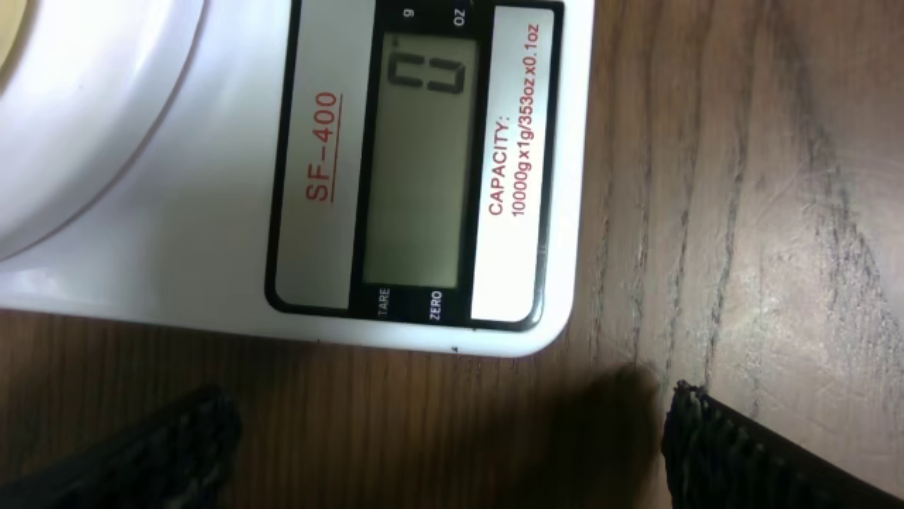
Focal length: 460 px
Operator: The scale seen at (293, 167) is the target. How far do I shift sideways and vertically to align? Round it. Spell it out.
Robot: One inch left / two inches up
Operator: Does the direction the gripper faces take it within 2 inches of the display seen at (428, 68)? (yes/no)
Robot: No
